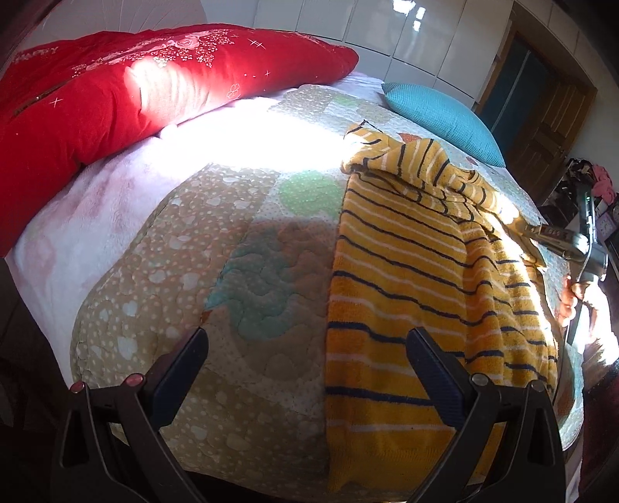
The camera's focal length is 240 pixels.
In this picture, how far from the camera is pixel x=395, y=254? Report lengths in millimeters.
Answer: Around 219 millimeters.
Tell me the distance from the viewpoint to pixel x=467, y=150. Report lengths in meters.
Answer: The camera is 0.556 meters from pixel x=467, y=150.
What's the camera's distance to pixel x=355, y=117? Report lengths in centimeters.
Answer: 46.0 centimeters, roughly.
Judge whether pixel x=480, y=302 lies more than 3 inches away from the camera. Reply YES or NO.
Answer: YES
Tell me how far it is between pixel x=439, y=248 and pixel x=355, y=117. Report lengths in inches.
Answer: approx 14.9 inches
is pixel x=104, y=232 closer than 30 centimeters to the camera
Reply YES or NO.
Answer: YES
